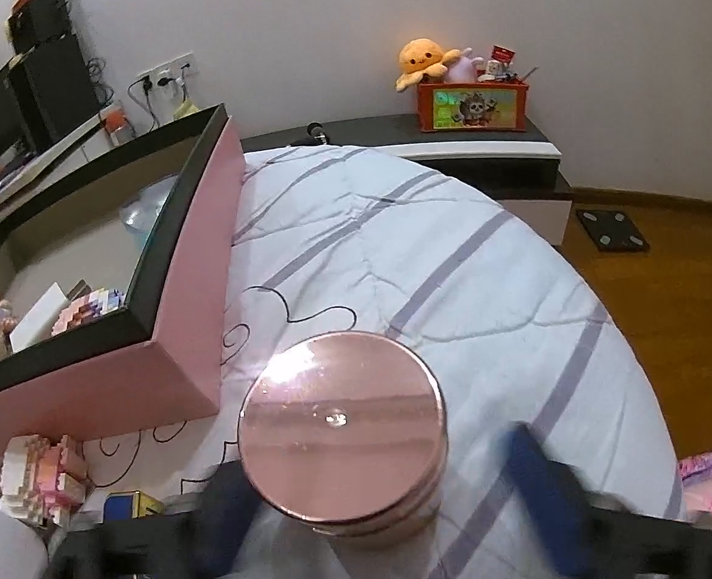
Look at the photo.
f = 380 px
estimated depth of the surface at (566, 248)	1.19 meters.
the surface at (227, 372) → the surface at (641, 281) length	1.36 meters.
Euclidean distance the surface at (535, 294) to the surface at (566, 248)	1.25 meters.
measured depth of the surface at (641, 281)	1.03 meters.
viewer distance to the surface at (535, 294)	0.15 meters.
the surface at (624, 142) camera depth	1.16 meters.
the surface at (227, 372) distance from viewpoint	0.14 meters.
